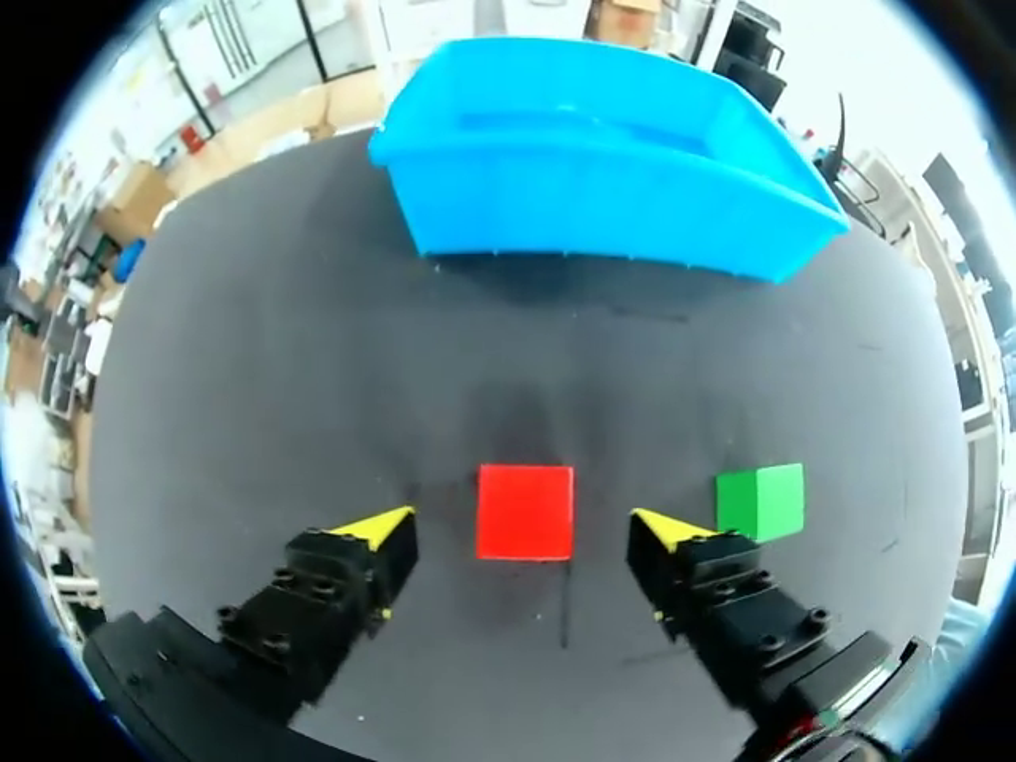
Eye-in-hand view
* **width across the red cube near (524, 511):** 0.030 m
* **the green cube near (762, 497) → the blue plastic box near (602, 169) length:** 0.137 m
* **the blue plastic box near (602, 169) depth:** 0.102 m
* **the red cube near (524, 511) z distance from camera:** 0.097 m
